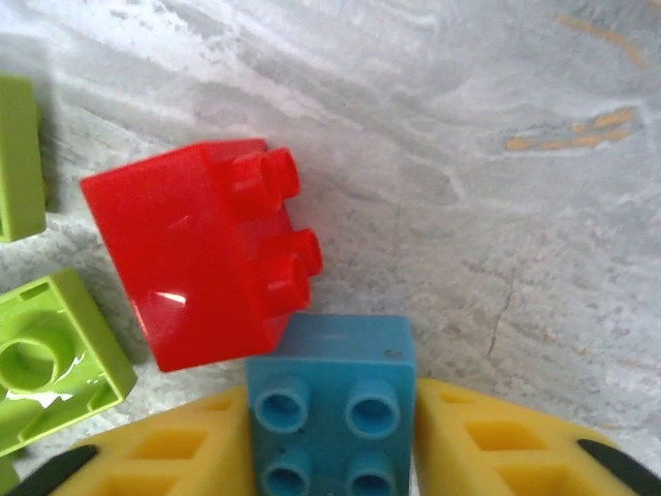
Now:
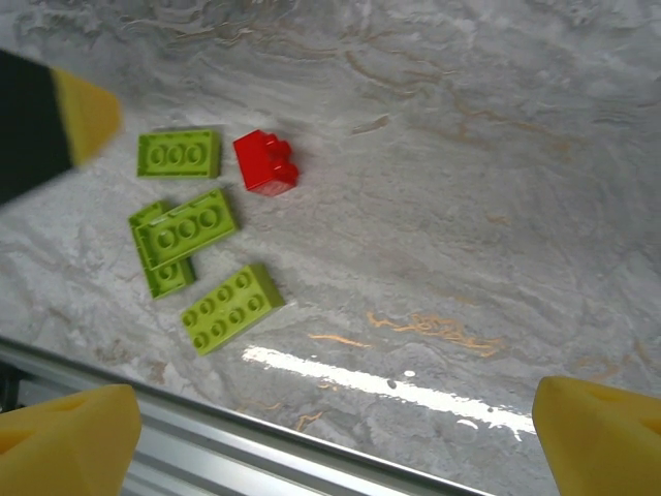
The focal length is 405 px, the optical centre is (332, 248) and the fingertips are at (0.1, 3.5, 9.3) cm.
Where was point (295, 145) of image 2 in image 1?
[306, 153]
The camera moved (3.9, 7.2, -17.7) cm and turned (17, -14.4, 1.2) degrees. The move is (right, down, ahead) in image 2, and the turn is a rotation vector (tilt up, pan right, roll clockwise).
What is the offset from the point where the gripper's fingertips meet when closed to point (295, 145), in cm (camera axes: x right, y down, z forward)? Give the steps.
Same point in image 1: (306, 153)
Lens distortion: small
With the camera's turn undone = (306, 153) rotated by (-17, 14.4, -1.2) degrees = (408, 274)
Shift in y = 274 - 145 = 129 px
Pixels from centre = 274 - 248 = 26 px
Depth = (focal length * move down - pixels from centre * move ahead) / shift = (405 * 7.2 - 26 * (-17.7)) / 129 = (2916 - (-460.2)) / 129 = 3376.2 / 129 = 26.2 cm
Right of the camera = (x - centre x) * depth / focal length = (295 - 332) * 26.2 / 405 = -2.4 cm
Down from the camera = (y - centre y) * depth / focal length = (145 - 248) * 26.2 / 405 = -6.7 cm
Offset = (right, down, depth) - fingertips = (-2.4, -6.7, 26.2) - (0.1, 3.5, 9.3) = (-2.5, -10.2, 16.9) cm
Would closing now pinch that exact spot? no
